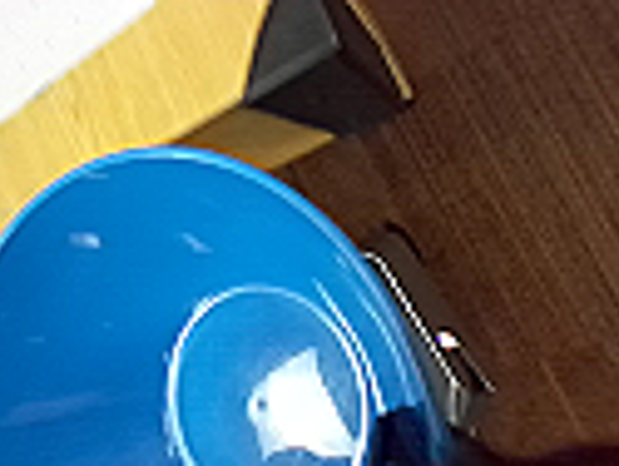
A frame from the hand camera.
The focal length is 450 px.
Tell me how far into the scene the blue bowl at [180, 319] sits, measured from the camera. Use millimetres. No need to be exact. The blue bowl at [180, 319] sits about 193 mm away.
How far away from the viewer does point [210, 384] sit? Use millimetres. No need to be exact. Somewhere near 194 mm.
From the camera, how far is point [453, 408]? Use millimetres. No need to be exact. Around 655 mm.
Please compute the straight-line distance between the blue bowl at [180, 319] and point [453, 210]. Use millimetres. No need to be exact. I get 775 mm.
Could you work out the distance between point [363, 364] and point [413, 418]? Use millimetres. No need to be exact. Around 50 mm.
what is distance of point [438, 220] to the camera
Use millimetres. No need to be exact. Close to 898 mm.
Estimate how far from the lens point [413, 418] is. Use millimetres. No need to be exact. Around 108 mm.
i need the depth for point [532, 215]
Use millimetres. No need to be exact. That's 824 mm.
